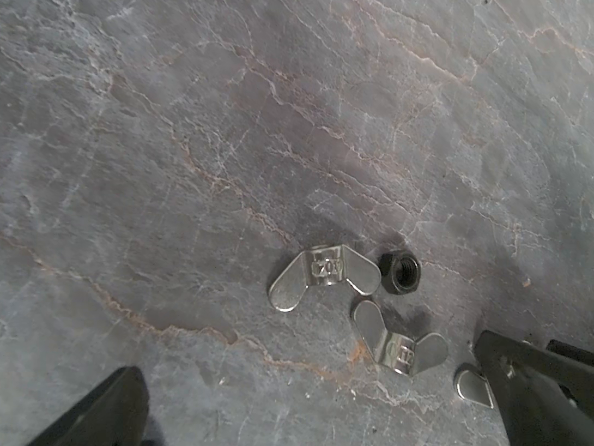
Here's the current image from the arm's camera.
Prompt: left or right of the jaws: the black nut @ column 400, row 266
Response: From what I can see, right.

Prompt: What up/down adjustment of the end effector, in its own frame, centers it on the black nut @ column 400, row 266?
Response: It's 4.2 centimeters down in the gripper's frame.

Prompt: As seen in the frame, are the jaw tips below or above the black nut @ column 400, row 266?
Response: In the frame, the jaw tips are below the black nut @ column 400, row 266.

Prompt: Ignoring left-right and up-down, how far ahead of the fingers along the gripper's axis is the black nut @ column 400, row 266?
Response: 10.0 centimeters more.

